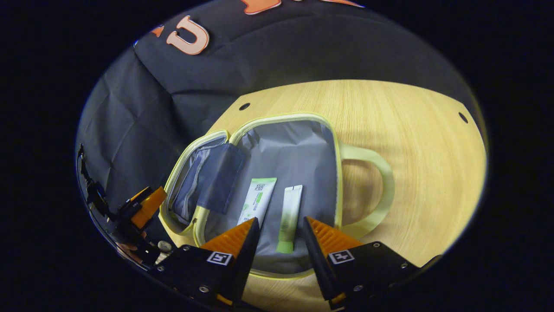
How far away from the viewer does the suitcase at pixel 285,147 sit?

Its depth is about 29.6 cm.

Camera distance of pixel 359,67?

Maybe 27.2 cm.

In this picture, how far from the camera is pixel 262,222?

Pixel 262,222 sits about 21.5 cm away.

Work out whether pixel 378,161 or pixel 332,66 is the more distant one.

It would be pixel 332,66.

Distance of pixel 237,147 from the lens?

About 29.4 cm from the camera.

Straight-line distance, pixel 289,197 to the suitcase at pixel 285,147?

The distance is about 12.5 cm.

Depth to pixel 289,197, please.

22.2 cm.

